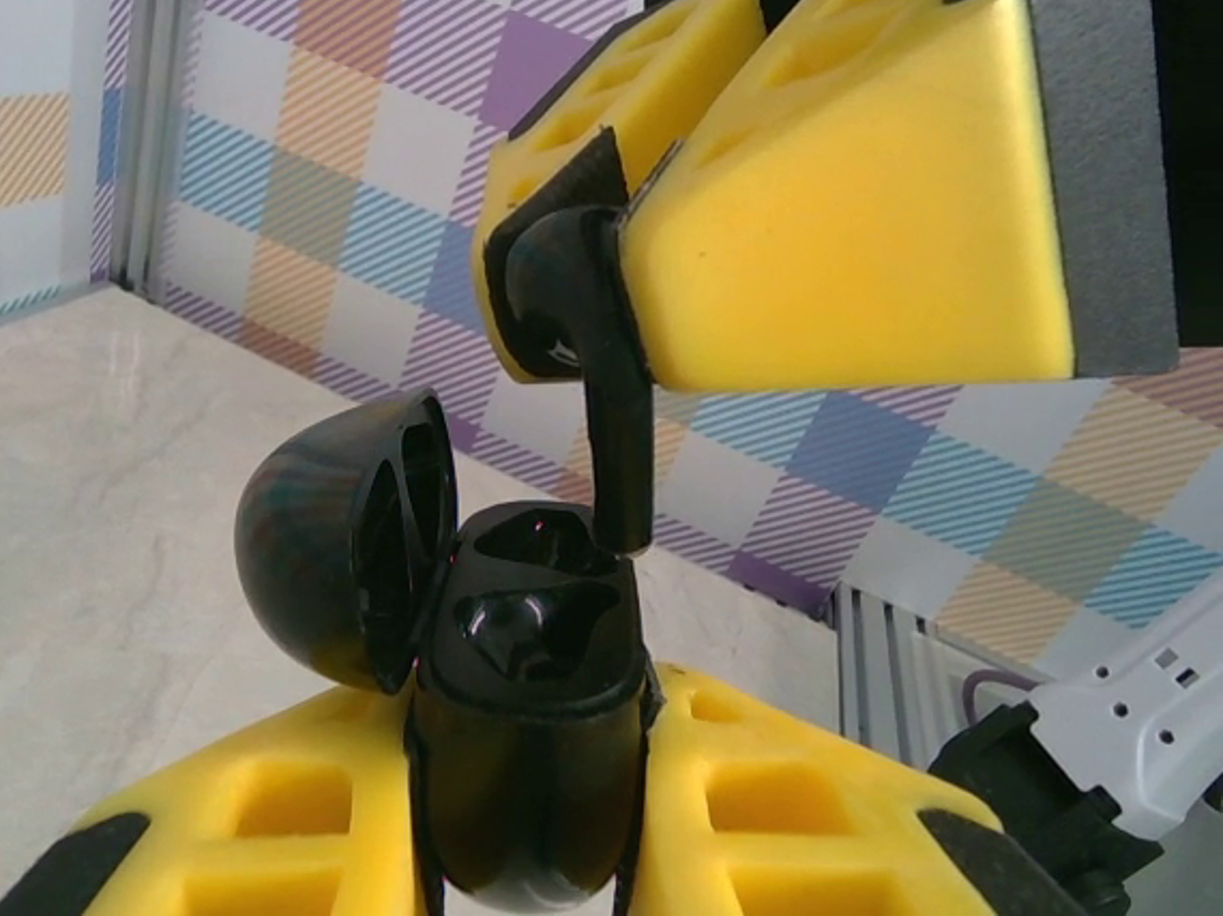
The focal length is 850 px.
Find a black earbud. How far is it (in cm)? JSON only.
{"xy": [591, 346], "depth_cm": 7.5}
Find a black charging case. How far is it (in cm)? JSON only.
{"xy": [526, 745], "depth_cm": 6.4}
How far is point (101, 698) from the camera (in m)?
0.428
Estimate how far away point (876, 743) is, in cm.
58.3
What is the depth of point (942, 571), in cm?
71.6
